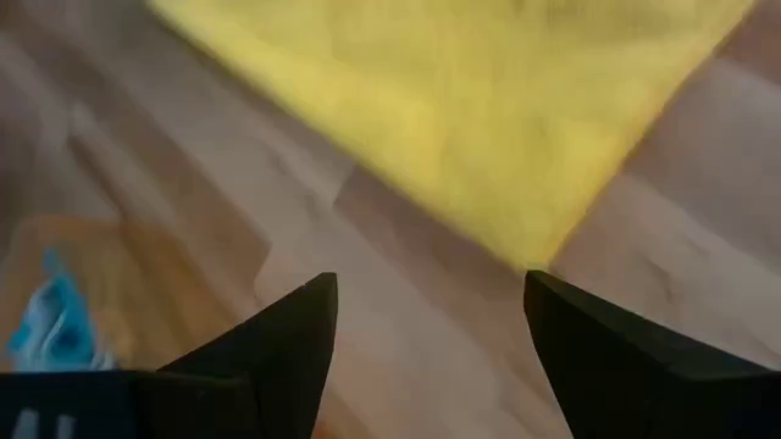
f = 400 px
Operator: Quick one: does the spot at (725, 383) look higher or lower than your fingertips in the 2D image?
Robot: lower
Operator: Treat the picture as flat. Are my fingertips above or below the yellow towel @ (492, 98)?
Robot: below
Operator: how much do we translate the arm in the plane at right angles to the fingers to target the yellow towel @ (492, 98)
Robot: right: 2.8 centimeters, up: 4.6 centimeters
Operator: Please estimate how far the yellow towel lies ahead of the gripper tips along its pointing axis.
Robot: 7.6 centimeters
